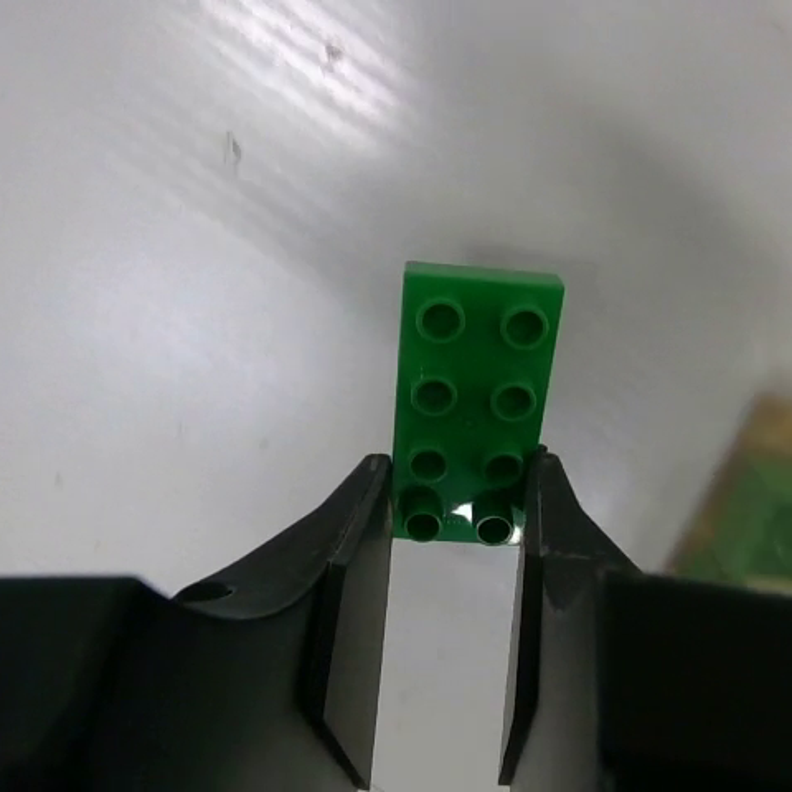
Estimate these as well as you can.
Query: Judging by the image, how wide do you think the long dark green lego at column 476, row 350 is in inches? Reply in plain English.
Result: I'd estimate 1.2 inches.
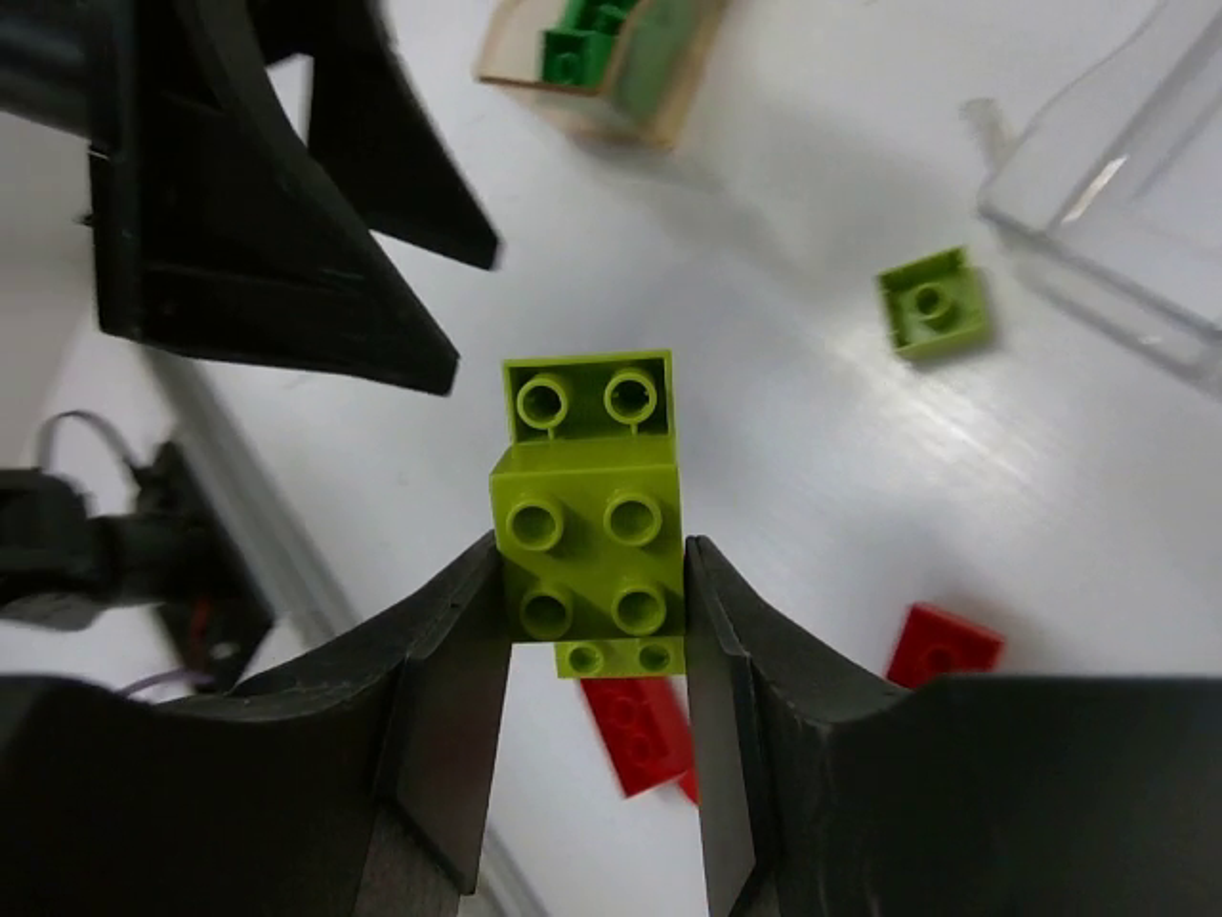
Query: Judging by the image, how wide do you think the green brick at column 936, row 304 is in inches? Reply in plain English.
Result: I'd estimate 1.3 inches.
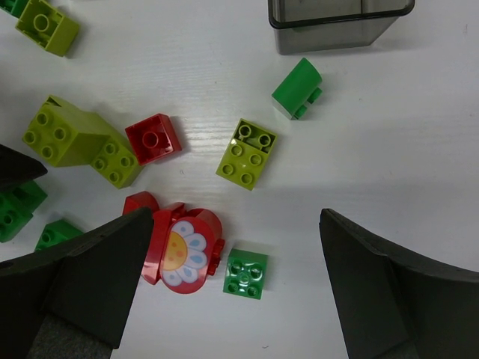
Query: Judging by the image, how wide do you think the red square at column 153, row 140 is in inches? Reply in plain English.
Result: I'd estimate 1.4 inches.
